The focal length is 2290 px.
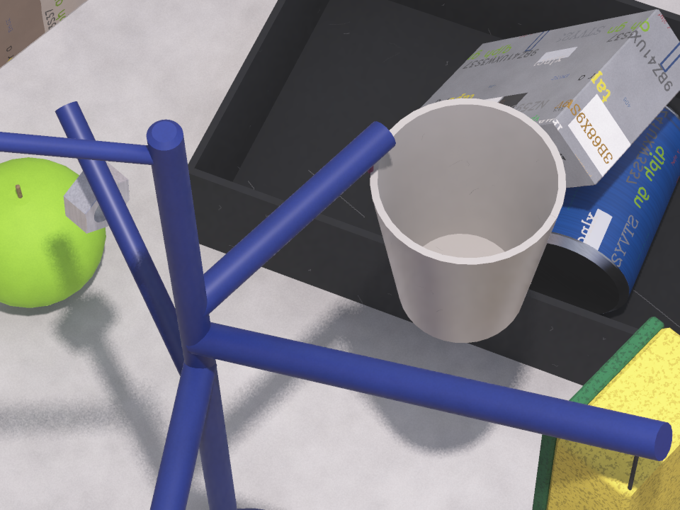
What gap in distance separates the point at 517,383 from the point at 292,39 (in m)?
0.244

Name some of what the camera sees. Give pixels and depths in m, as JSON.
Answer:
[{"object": "cup", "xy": [467, 209], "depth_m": 0.989}]

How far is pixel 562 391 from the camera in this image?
1246mm

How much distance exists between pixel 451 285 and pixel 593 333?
289 millimetres

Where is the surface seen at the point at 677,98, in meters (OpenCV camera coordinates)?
(0.197, -0.091, 1.337)

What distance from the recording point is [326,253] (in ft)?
4.077

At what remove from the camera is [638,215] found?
4.021 feet

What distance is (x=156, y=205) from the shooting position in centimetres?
131.1

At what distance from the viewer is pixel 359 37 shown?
1362 millimetres

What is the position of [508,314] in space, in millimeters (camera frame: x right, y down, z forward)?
(71, 25, 967)

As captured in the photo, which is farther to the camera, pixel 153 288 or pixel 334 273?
pixel 334 273

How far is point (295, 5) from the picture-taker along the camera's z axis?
131.1 cm

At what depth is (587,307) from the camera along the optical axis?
1.250 meters

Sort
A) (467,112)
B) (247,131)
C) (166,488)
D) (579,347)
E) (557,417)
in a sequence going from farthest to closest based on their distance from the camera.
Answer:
(247,131) → (579,347) → (467,112) → (166,488) → (557,417)

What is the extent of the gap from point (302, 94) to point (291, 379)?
7.29 inches

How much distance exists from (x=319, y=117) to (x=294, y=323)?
0.443 feet

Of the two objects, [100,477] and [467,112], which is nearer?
[467,112]

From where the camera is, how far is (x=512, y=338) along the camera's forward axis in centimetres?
123.6
